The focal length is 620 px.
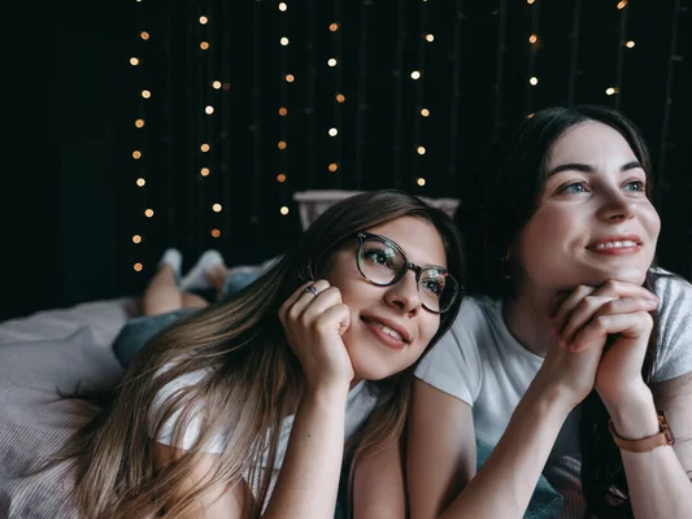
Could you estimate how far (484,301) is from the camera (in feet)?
4.47

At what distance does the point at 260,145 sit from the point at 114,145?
96cm

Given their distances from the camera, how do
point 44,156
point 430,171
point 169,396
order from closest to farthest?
1. point 169,396
2. point 430,171
3. point 44,156

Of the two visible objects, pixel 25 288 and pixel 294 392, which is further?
pixel 25 288

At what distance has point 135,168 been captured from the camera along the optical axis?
3.53 metres

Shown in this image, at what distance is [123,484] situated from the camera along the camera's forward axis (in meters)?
1.02

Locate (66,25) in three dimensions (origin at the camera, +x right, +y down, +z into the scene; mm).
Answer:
(-1502, -1261, 3279)

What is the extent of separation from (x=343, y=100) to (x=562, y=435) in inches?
82.2

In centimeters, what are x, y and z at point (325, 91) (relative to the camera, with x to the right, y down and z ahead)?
(-10, -83, 304)

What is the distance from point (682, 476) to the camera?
1.01 metres

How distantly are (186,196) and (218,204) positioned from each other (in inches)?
8.7

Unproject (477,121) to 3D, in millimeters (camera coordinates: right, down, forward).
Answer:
(585, -617, 2772)

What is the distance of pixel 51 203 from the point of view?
3417 mm

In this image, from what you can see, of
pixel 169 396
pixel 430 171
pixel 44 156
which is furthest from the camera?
pixel 44 156

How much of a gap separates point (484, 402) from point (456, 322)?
175mm

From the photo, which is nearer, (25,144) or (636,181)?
(636,181)

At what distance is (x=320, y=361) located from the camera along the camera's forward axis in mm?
961

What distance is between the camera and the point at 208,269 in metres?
2.89

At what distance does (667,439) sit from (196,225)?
110 inches

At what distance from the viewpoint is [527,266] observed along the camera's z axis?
1.19m

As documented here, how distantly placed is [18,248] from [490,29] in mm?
2889

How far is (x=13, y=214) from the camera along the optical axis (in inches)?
142
